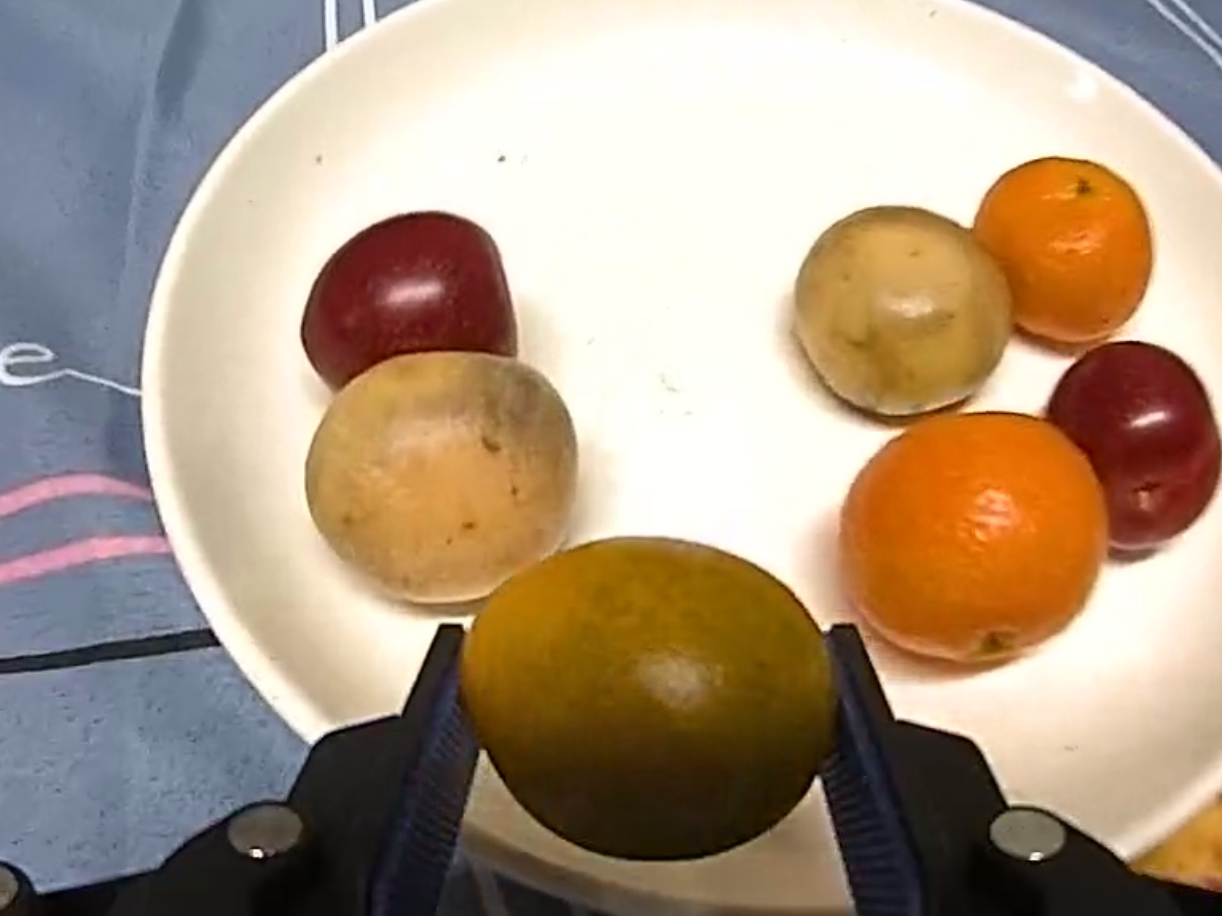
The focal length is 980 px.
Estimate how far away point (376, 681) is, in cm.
14.9
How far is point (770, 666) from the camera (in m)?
0.096
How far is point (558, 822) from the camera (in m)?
0.096
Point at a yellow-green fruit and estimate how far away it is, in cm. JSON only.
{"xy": [646, 684], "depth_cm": 9.3}
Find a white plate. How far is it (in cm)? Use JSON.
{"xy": [655, 123], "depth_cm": 25.5}
